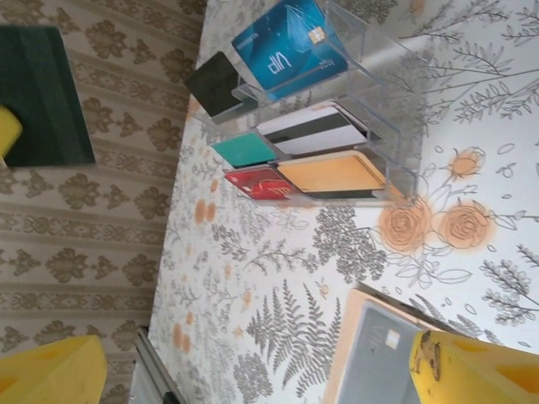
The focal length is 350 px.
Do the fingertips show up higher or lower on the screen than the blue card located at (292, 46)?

lower

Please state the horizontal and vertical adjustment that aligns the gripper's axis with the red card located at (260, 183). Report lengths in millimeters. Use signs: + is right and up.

(7, -44)

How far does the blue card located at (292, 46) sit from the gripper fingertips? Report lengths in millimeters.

201

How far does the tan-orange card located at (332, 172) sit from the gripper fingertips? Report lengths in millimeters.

183

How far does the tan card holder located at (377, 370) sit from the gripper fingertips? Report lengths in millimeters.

180

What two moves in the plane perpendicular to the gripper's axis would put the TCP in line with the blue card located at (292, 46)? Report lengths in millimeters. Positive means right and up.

(25, 75)

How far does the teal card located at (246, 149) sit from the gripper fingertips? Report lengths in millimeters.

257

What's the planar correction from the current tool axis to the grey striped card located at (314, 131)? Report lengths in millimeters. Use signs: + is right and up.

(43, 21)

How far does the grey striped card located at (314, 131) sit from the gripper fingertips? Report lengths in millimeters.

186

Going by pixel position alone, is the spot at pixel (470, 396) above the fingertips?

no

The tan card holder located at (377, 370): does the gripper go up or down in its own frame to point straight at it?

down

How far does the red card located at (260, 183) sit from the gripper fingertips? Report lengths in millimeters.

258

